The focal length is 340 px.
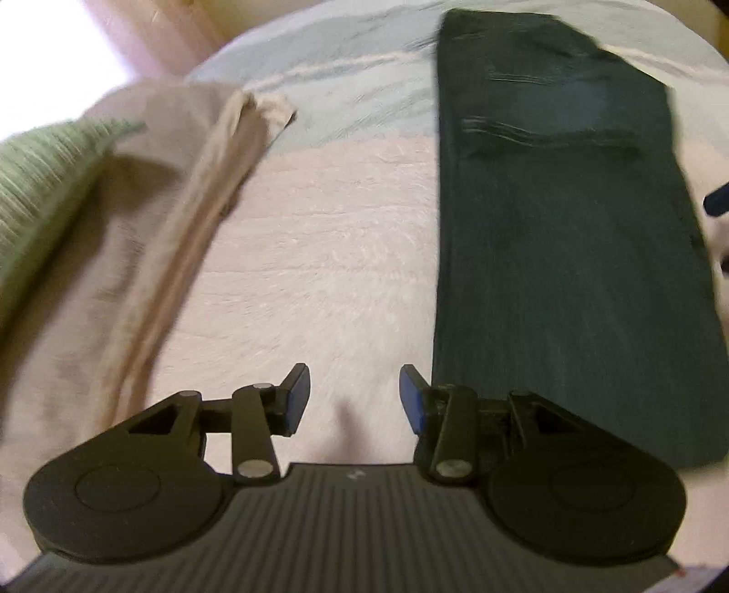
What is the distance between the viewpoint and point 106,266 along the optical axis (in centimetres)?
22.4

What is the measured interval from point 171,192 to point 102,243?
0.272 ft

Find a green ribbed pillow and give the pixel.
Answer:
(41, 169)

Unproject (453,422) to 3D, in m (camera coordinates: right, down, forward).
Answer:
(0.022, 0.029, 0.080)

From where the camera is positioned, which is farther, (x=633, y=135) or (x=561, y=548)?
(x=633, y=135)

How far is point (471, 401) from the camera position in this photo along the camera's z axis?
92 millimetres

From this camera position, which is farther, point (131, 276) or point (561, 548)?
point (131, 276)

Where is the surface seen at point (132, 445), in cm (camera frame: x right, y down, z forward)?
(-5.5, 3.3, 6.1)

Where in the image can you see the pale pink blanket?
[328, 256]

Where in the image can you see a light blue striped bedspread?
(356, 91)

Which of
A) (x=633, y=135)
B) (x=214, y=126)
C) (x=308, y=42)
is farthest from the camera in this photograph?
(x=308, y=42)

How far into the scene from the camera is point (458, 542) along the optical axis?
45 mm

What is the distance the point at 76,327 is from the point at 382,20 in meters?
0.66

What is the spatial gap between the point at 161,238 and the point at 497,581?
32.1 centimetres

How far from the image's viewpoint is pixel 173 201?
0.27 m

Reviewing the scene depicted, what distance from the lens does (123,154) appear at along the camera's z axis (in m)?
0.25

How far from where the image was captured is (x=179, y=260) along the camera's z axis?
0.896 ft

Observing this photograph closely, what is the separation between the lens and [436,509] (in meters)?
0.05

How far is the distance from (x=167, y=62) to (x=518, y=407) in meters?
1.96

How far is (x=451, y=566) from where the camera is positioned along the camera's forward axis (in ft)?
0.13
